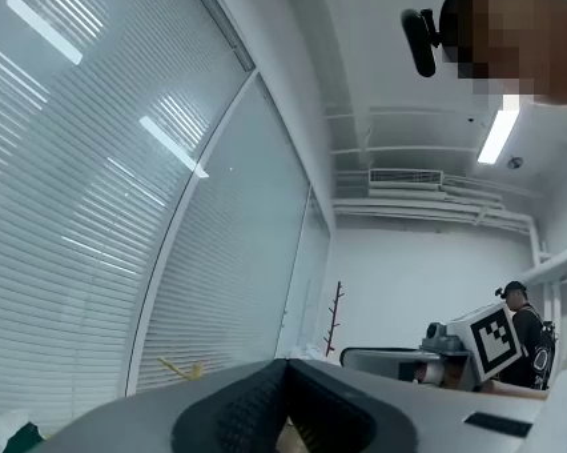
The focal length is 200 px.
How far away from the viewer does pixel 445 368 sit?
0.433 feet

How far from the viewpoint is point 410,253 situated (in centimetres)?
240.7

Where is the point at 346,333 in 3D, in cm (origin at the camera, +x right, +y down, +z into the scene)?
(78.5, 129.7, 216.5)

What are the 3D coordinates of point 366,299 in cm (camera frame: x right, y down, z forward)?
(105.7, 89.2, 230.1)

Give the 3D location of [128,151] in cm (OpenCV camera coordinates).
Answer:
(-44.6, -23.5, 50.0)

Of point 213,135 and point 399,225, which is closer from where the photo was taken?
point 213,135

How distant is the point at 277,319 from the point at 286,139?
1303 mm

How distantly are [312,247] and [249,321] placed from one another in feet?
3.737

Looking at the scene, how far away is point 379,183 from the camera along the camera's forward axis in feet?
7.616

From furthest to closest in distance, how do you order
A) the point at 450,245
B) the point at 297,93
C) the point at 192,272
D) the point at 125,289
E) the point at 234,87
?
the point at 450,245
the point at 297,93
the point at 234,87
the point at 192,272
the point at 125,289

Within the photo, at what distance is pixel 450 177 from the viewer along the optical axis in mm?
2164

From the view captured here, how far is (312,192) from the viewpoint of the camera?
6.423 ft

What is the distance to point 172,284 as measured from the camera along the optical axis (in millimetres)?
628

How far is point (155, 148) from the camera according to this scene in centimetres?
58.0

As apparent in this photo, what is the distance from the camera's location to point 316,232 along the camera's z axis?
213.0cm

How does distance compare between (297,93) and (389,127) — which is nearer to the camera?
(297,93)

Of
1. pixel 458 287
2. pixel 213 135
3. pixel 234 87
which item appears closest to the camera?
pixel 213 135

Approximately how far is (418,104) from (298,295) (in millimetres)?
2357

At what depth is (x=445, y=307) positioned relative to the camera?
6.389 ft

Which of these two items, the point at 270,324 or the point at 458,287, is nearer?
the point at 270,324

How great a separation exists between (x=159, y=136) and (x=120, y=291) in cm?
49.6

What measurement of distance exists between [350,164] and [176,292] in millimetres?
2825

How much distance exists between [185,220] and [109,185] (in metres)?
0.284
